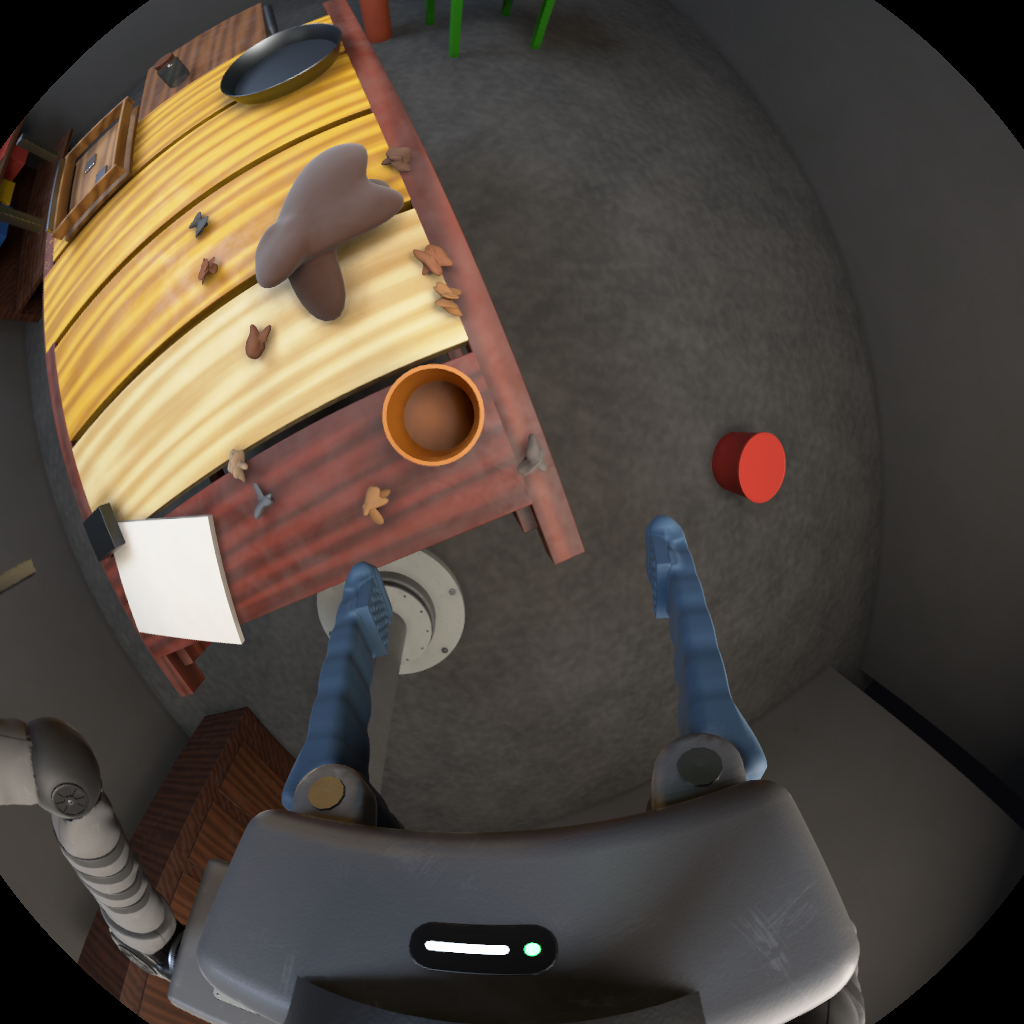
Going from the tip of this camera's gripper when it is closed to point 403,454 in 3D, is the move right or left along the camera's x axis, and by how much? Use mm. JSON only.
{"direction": "left", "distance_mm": 104}

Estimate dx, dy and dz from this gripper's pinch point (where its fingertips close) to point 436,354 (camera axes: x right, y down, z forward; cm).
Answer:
(-10.0, -23.4, 28.6)

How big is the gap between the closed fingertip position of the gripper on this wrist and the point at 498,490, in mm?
335

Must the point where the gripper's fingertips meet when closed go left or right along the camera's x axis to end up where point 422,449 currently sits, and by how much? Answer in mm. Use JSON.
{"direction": "left", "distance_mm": 109}

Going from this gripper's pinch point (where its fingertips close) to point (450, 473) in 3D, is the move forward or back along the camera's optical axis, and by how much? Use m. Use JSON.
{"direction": "forward", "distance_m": 0.315}

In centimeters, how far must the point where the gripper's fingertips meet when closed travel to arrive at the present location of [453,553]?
112.0

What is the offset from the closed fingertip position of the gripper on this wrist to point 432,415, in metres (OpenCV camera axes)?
(-0.101, -0.149, 0.285)

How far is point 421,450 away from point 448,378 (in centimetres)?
9.0

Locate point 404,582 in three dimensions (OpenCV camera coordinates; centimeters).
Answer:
(-34.6, 22.7, 116.9)

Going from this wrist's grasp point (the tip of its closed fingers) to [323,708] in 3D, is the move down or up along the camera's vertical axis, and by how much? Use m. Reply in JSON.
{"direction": "down", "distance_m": 0.028}

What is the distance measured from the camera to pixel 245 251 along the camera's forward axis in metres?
0.36

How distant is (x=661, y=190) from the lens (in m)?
1.03

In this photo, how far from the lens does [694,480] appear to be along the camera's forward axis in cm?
133.7

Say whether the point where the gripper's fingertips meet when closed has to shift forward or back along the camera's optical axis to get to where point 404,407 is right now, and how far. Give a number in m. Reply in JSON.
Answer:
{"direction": "forward", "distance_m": 0.272}

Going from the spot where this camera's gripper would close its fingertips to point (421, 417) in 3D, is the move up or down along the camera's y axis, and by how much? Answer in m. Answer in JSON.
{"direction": "up", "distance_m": 0.146}

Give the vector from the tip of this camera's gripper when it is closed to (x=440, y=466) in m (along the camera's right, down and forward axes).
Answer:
(-0.094, -0.086, 0.311)

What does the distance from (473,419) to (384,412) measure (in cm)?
15.2

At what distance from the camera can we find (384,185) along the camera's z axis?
1.151ft

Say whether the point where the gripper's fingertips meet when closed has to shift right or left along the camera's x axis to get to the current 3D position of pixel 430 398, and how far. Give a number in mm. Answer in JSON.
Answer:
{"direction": "left", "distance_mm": 103}

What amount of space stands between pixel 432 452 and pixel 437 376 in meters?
0.09
